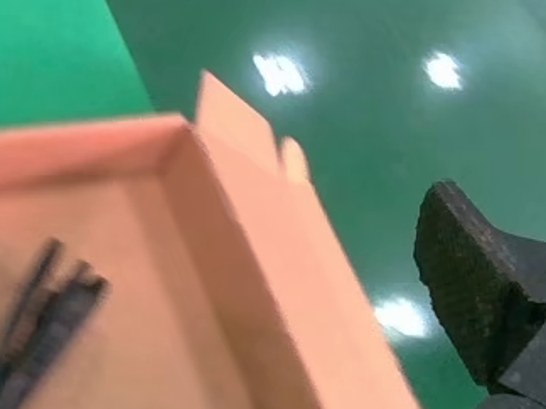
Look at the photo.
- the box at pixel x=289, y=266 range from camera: 50 cm
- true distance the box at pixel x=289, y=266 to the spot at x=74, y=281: 18 cm
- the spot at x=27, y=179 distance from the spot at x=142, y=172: 8 cm
